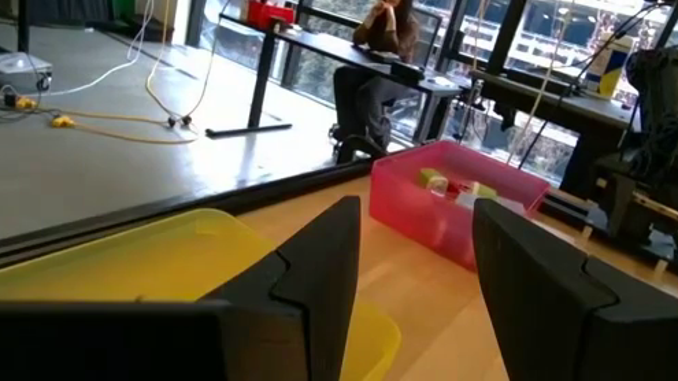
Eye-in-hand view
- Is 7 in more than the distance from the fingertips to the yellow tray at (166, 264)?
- no
